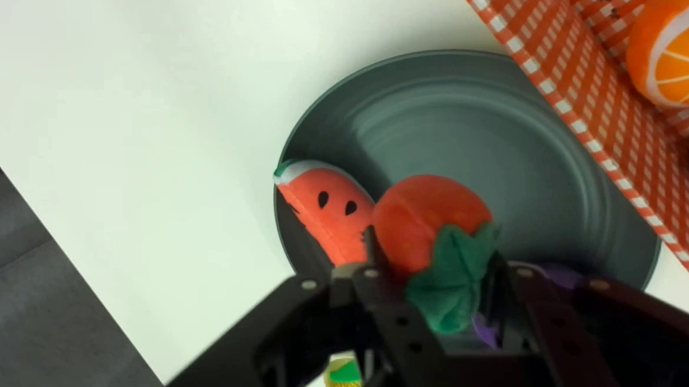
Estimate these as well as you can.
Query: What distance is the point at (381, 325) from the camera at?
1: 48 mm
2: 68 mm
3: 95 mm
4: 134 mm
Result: 3
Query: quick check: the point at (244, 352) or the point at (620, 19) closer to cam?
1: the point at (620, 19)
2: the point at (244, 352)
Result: 2
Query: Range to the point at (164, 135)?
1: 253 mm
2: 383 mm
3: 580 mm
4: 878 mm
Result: 2
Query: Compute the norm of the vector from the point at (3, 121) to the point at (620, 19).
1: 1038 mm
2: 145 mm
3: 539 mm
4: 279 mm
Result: 3
